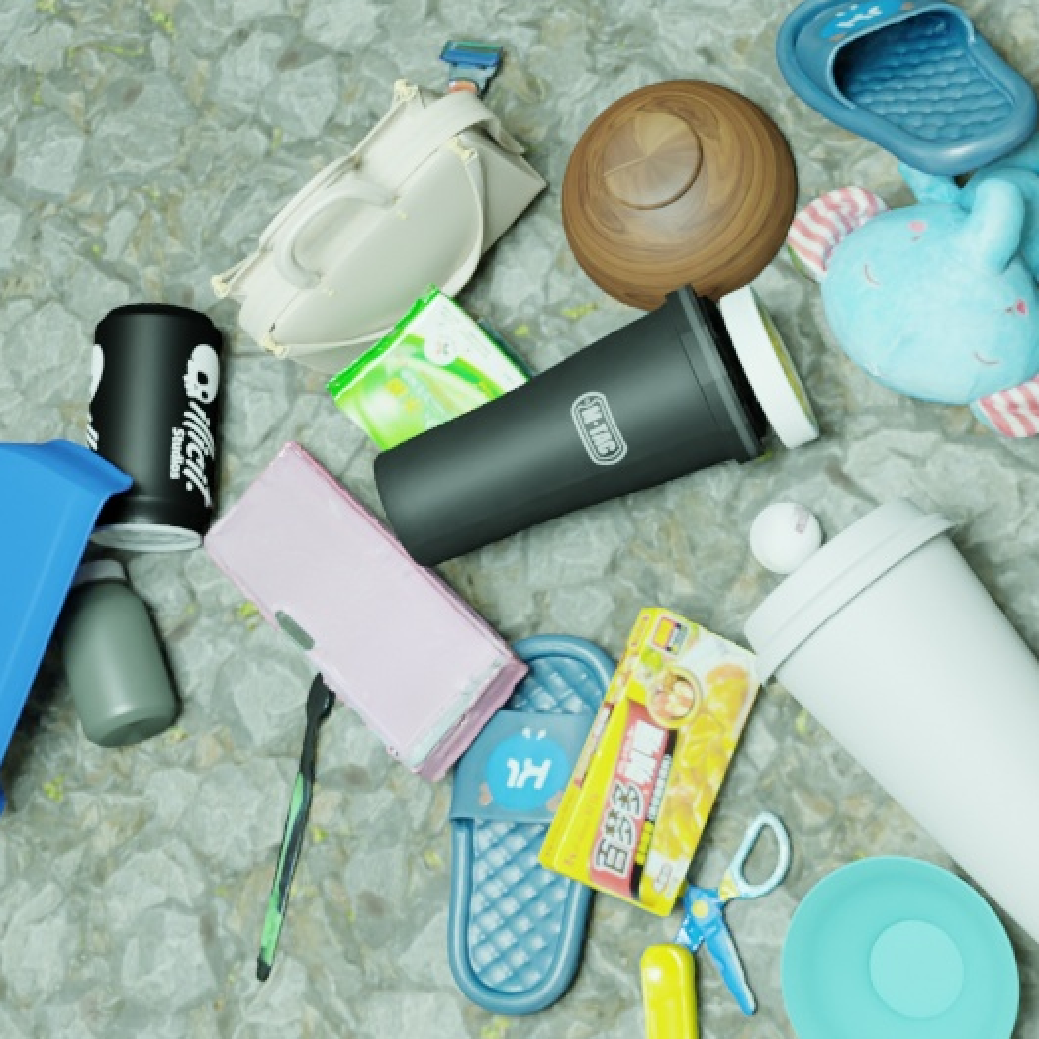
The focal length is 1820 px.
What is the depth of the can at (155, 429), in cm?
115.1
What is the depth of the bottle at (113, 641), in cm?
113.2
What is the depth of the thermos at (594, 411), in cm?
103.3
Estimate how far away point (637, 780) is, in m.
0.979
